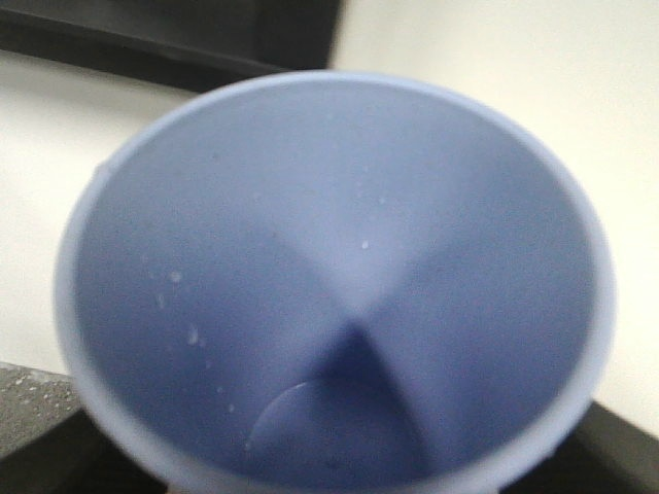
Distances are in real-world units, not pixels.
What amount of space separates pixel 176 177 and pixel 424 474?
92 millimetres

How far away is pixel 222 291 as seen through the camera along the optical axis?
11.1 cm

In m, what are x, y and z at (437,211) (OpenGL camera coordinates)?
(0.022, 0.005, -0.105)

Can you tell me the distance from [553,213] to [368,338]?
67mm

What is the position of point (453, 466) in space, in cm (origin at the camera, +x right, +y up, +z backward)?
(2.3, -4.4, -9.7)

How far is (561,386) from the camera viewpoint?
0.068m

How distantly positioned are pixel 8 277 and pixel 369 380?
1.271ft

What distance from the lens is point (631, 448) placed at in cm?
6.8

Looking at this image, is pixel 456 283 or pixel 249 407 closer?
pixel 456 283

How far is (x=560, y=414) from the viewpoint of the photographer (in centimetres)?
7.0

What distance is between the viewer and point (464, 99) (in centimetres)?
9.2

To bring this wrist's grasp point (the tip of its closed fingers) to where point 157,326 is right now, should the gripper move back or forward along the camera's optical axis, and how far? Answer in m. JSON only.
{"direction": "back", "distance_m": 0.026}

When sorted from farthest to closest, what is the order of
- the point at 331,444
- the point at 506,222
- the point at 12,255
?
the point at 12,255
the point at 331,444
the point at 506,222

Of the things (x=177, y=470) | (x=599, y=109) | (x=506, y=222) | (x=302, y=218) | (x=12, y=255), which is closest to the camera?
(x=177, y=470)

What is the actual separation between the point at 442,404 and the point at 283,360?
0.054 meters

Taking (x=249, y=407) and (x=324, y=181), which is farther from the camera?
(x=249, y=407)

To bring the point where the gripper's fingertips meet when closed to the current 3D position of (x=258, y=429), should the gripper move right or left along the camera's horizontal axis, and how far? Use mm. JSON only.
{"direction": "left", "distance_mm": 22}

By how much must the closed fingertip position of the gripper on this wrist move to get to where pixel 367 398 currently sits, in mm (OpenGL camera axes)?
(9, -14, -25)

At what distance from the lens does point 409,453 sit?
13.4 centimetres

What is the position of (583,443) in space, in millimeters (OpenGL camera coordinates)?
(35, -29, -71)

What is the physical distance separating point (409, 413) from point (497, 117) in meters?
0.095

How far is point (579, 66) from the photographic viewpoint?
293 millimetres

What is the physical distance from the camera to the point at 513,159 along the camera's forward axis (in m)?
0.088

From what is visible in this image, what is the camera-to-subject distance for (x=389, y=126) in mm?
100

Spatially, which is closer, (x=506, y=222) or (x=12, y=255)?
(x=506, y=222)

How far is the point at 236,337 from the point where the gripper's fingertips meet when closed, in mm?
25

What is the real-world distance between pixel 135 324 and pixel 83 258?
0.015 m
